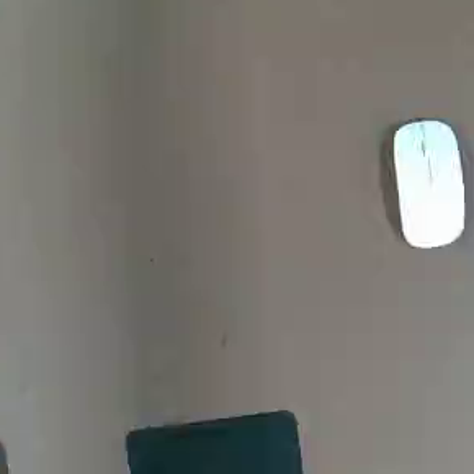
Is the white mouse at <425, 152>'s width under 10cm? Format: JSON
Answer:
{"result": true}
